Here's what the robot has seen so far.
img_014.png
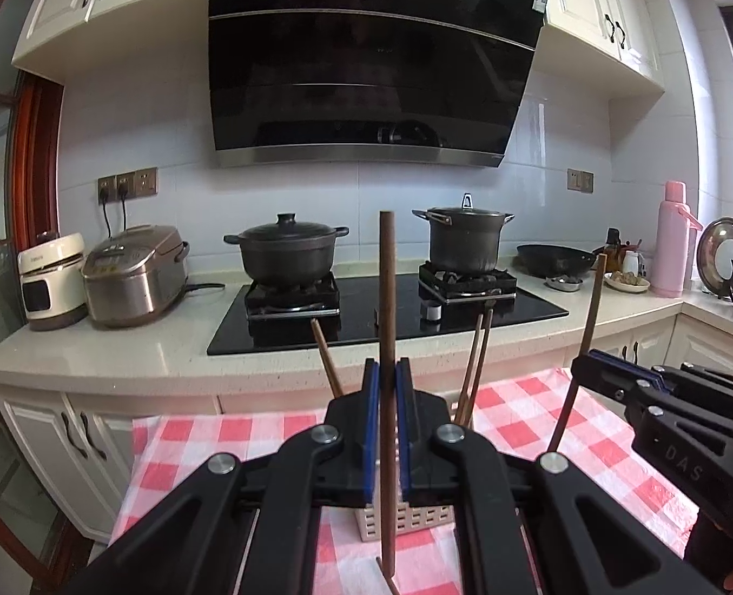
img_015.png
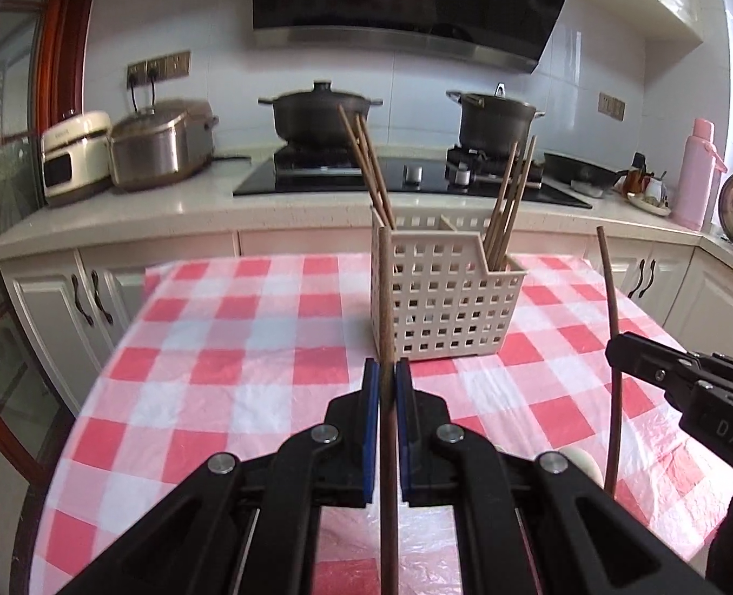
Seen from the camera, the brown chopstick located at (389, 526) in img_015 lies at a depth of 9.8 cm.
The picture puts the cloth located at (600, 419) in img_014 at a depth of 45.8 cm.
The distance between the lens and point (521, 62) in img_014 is 72.1 cm.
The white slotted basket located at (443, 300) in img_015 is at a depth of 30.5 cm.
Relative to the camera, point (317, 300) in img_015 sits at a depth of 45.0 cm.
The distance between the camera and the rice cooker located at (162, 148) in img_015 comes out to 60.6 cm.
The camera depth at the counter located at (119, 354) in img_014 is 54.0 cm.
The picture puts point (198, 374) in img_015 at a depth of 31.6 cm.
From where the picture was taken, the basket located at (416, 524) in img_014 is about 31.2 cm away.
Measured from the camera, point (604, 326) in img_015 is 40.2 cm away.
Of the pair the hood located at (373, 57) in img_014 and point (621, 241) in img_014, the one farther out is point (621, 241) in img_014.
